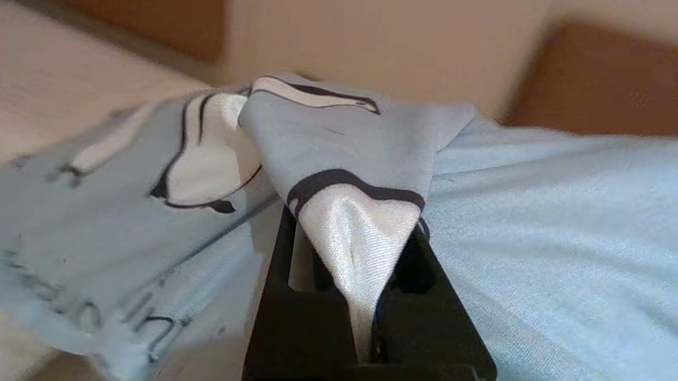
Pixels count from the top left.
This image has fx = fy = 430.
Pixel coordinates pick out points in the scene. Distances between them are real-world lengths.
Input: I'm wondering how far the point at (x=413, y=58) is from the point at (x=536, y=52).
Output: 0.197 m
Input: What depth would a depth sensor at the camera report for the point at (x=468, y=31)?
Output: 0.714 m
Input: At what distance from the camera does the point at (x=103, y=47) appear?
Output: 0.943 m
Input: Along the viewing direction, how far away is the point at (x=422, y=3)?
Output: 0.722 m
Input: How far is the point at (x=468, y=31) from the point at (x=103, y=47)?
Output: 0.786 m
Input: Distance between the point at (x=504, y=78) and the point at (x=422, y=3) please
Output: 0.185 m
